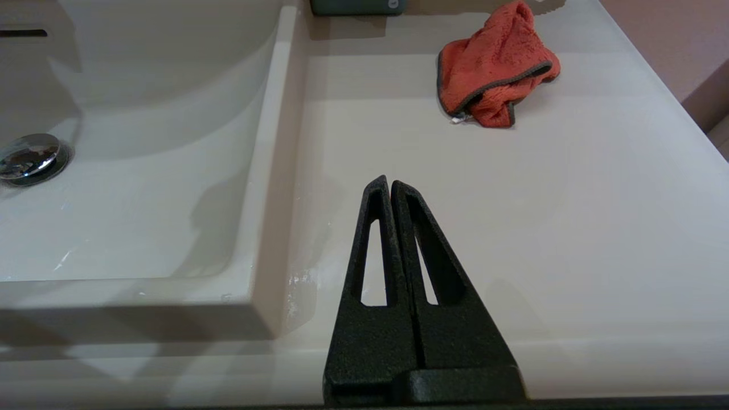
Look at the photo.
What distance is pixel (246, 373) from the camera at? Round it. ~0.22 meters
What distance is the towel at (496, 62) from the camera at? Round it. ~0.33 meters
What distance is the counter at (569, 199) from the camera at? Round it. ~0.29 meters
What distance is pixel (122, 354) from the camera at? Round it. ~0.23 meters
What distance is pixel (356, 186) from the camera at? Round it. ~0.30 meters
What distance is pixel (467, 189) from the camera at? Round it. ~0.30 meters
